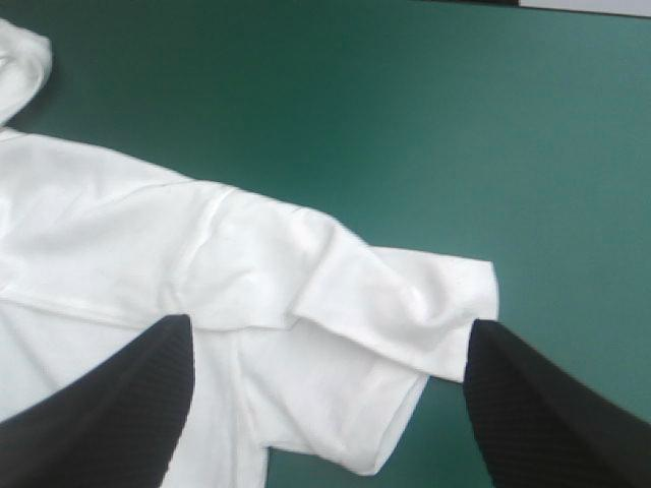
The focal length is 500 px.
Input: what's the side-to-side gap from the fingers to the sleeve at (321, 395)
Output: Left by 3 mm.
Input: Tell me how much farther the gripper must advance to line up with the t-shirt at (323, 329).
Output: Roughly 125 mm.
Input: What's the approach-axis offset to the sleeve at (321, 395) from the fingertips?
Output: Roughly 103 mm.
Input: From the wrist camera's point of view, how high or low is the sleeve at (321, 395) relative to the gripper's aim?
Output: Down by 99 mm.
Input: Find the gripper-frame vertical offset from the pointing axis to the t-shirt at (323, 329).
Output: Down by 75 mm.
